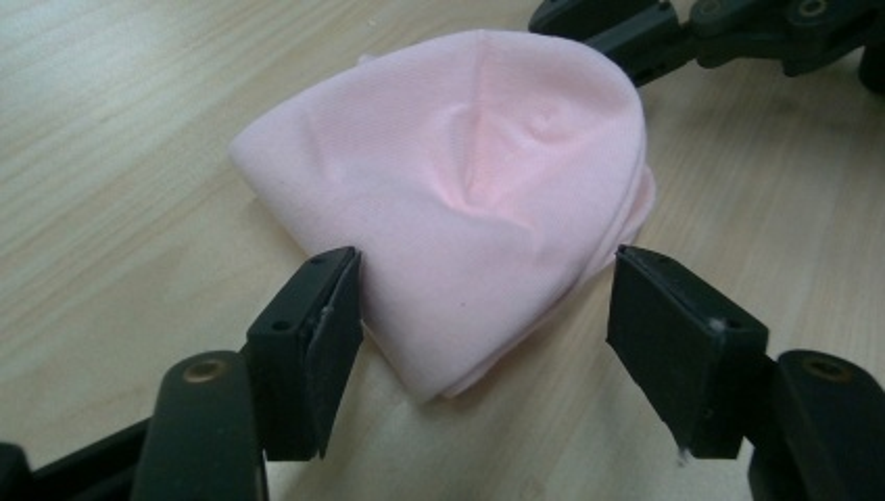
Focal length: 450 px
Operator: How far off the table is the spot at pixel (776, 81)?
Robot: It's 0.000 metres up.
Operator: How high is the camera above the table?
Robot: It's 0.115 metres up.
